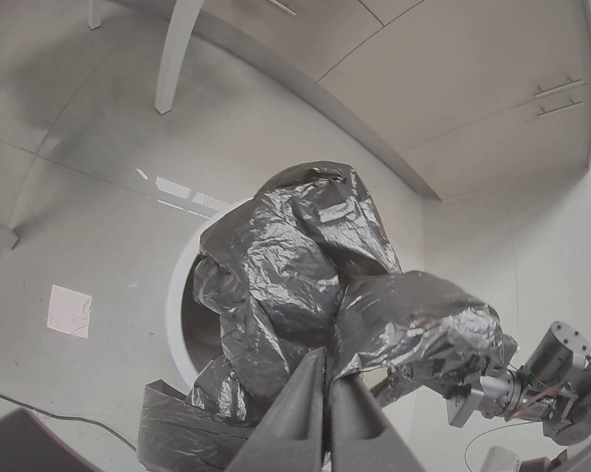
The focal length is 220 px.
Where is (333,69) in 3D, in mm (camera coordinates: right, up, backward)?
(82, 412, -465)

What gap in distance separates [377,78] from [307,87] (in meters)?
0.216

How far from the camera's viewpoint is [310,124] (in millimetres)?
631

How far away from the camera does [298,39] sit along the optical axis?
40.4 cm

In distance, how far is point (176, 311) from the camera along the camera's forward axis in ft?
0.505

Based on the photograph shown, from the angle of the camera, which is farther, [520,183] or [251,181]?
[520,183]

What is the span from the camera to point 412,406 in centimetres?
73.1

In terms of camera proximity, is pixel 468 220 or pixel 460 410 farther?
pixel 468 220

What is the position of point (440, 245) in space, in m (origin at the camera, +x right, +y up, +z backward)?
(0.650, -0.042, -0.870)

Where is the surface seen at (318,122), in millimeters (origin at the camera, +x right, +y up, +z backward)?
(66, 359, -653)

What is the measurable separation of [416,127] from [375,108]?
0.482 feet

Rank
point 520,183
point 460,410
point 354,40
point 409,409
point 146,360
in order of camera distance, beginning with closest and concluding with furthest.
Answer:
point 460,410, point 146,360, point 354,40, point 520,183, point 409,409

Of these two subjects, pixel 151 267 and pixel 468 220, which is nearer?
pixel 151 267

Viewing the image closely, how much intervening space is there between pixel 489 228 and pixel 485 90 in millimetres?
568

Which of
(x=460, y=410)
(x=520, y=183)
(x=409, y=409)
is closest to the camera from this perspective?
(x=460, y=410)

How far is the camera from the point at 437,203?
3.047 ft

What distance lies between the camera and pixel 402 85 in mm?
454

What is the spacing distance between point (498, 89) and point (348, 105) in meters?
0.411

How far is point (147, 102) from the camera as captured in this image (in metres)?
0.371

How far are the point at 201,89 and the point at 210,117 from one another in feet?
0.261

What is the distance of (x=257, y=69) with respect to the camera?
546mm

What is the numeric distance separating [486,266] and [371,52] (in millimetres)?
844

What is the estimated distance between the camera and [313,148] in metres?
0.618
